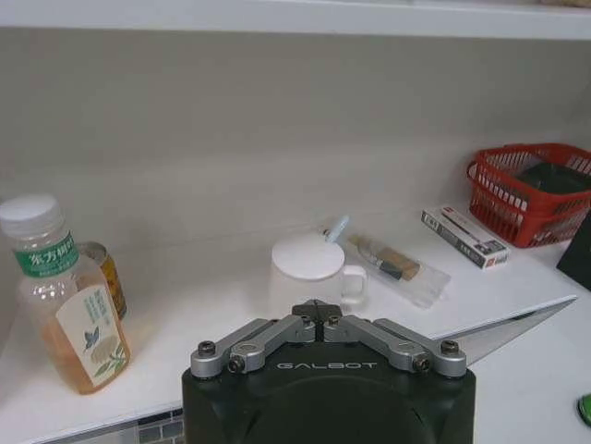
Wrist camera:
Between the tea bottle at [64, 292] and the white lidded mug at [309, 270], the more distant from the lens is the white lidded mug.
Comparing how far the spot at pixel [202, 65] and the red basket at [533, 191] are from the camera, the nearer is the spot at pixel [202, 65].
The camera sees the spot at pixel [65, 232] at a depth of 0.294 meters.
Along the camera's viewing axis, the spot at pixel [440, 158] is 0.653 meters out.
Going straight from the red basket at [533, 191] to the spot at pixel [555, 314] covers 0.181 meters.
